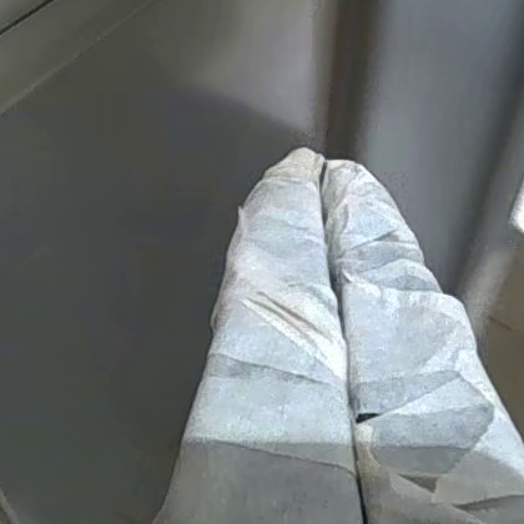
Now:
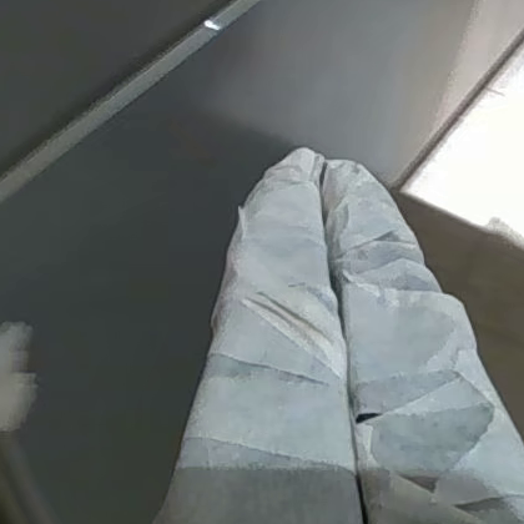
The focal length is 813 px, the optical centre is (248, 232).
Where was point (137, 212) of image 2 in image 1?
[84, 187]
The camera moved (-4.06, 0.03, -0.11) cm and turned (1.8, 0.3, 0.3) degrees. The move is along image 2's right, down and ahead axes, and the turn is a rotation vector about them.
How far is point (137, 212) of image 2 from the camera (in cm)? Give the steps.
In image 1: (84, 187)
Lens distortion: small
Without the rotation = (84, 187) rotated by (-1.8, -0.3, -0.3) degrees = (80, 213)
Disparity in x = 80 - 137 = -57 px
Pixels from centre = 80 - 248 = -168 px
Depth = (focal length * move right - pixels from centre * move ahead) / disparity = (813 * (-4.06) - (-168) * (-0.11)) / (-57) = (-3300.78 - 18.48) / (-57) = -3319.26 / (-57) = 58.2 cm
